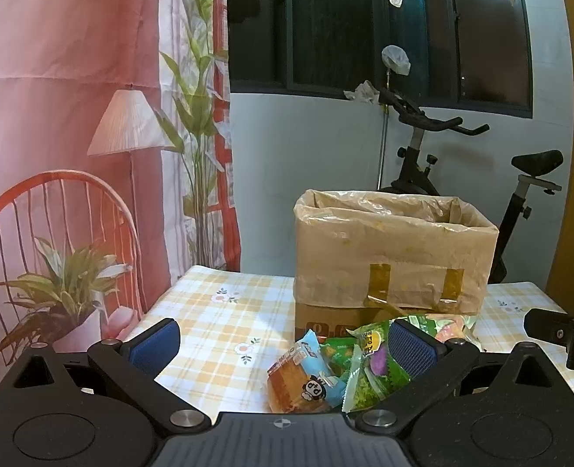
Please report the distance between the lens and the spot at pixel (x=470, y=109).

Approx. 1.433m

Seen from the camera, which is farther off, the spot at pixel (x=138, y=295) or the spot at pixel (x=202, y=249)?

The spot at pixel (x=202, y=249)

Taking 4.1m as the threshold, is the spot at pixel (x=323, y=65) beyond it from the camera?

No

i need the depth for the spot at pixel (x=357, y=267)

Approx. 0.433m

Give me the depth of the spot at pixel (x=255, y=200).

Approx. 1.429m

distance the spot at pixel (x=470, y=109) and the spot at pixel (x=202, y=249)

Approx. 1.490m

